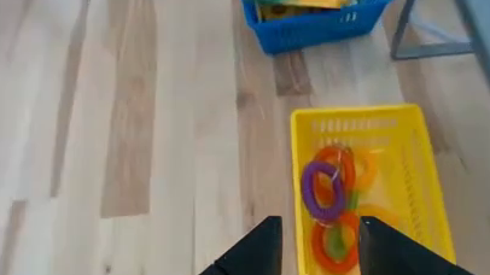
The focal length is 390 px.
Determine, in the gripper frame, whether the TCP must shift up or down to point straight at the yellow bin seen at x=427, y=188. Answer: down
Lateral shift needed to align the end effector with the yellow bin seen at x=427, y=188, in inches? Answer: 4.1 in to the right
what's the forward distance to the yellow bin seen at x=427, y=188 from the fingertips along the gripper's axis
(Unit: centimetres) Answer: 19.4 cm
